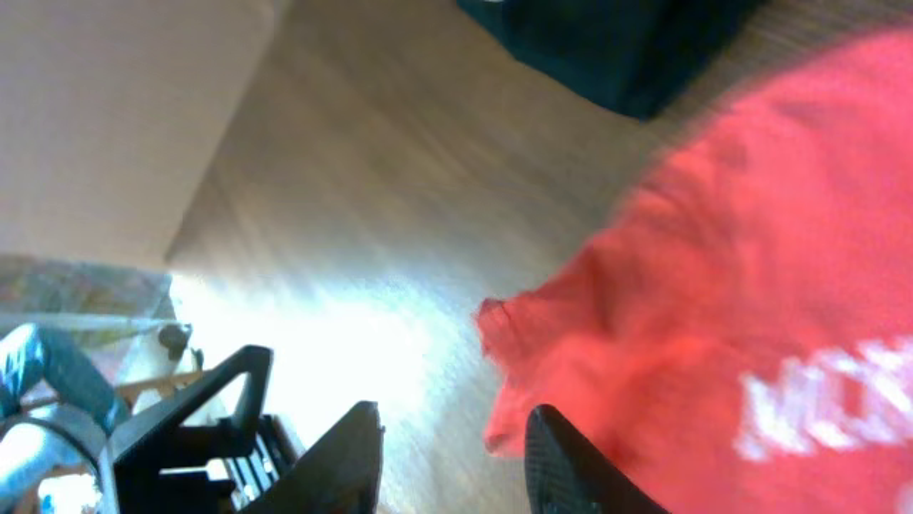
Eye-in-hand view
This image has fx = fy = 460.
<question>Starting from the middle of the photo, should the arm slide right or left to touch the dark garment at pixel [622, 49]?
[a] left
[b] right</question>
<answer>b</answer>
<question>If the camera wanted to lean toward the dark garment at pixel [622, 49], which way would it lean, right or left?
[a] left
[b] right</question>
<answer>b</answer>
